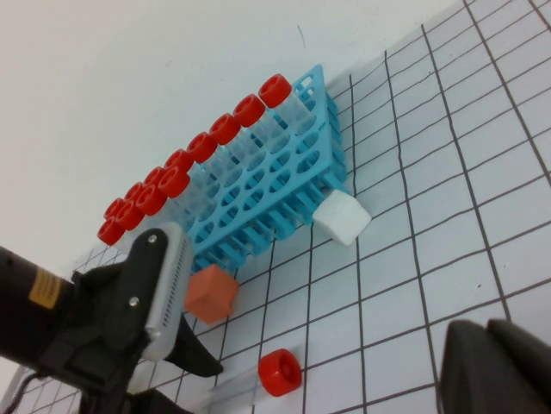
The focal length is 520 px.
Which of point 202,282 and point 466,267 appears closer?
point 466,267

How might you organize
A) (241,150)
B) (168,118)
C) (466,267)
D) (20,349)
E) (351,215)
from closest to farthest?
(20,349), (466,267), (351,215), (241,150), (168,118)

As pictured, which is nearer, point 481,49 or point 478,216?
point 478,216

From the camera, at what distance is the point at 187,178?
1.502 feet

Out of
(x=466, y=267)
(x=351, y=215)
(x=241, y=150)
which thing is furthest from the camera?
(x=241, y=150)

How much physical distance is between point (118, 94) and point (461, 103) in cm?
40.8

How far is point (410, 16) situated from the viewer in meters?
0.54

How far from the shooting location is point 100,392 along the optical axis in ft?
0.89

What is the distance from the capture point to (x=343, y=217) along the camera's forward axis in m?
0.40

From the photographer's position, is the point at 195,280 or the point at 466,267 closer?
the point at 466,267

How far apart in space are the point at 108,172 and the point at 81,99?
0.12m

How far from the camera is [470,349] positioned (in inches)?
3.81

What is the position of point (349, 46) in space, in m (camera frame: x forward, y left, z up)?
(0.567, -0.087, 0.181)

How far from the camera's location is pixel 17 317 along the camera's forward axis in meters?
0.26

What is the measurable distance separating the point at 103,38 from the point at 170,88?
0.09 m

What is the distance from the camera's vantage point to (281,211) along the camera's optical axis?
1.483ft

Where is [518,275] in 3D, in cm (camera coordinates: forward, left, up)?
(29.0, -13.8, -3.5)

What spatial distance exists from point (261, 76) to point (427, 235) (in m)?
0.33

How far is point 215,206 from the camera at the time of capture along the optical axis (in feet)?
1.56

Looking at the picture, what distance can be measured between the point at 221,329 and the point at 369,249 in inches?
5.81

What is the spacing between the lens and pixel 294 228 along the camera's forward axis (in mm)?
461

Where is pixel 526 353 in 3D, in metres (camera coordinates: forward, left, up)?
(0.095, -0.046, -0.025)

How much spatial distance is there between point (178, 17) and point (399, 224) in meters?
0.35
